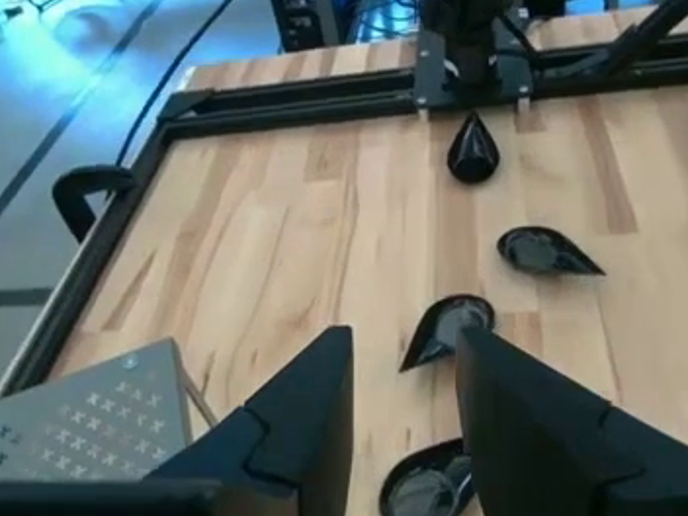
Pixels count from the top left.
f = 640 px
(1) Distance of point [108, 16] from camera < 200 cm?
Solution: No
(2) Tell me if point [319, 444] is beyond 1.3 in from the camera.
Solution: Yes
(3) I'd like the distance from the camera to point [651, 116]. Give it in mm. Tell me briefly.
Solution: Point [651, 116] has a depth from the camera of 619 mm.
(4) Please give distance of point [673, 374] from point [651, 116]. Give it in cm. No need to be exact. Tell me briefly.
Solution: The direct distance between point [673, 374] and point [651, 116] works out to 31 cm.
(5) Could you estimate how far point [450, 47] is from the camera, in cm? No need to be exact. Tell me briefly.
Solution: In this image, the depth of point [450, 47] is roughly 66 cm.
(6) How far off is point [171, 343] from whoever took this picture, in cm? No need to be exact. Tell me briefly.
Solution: From where the picture was taken, point [171, 343] is about 35 cm away.
